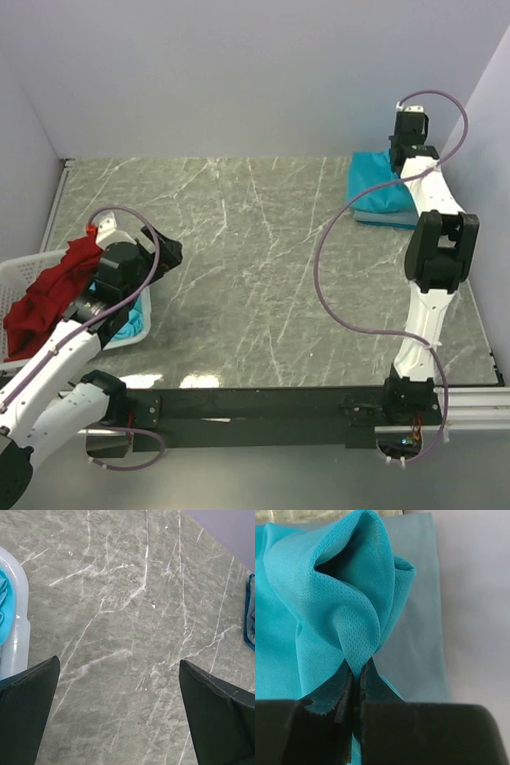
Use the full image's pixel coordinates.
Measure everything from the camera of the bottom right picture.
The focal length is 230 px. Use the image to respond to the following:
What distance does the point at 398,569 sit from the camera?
0.14 m

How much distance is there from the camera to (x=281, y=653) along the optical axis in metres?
0.18

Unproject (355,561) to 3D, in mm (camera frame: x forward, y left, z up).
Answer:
(126, 15, 43)

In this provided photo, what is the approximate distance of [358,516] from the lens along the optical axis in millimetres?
107

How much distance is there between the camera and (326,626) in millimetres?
125

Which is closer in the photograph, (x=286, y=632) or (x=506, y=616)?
(x=286, y=632)

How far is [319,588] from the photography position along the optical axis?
10.5 centimetres

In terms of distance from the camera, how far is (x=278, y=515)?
0.25 m

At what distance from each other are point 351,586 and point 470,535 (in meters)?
0.20

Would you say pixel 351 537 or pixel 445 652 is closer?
pixel 351 537

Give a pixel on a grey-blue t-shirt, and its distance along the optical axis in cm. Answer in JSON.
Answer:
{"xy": [421, 582], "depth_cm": 25.9}

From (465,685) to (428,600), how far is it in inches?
5.56

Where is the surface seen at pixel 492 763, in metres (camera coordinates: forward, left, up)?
(0.030, -0.014, -0.016)

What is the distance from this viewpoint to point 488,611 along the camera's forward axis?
10.38 inches

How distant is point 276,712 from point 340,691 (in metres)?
0.05

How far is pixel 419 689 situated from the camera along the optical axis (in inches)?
10.61

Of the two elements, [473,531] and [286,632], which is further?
[473,531]

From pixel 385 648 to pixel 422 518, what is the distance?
0.15 metres
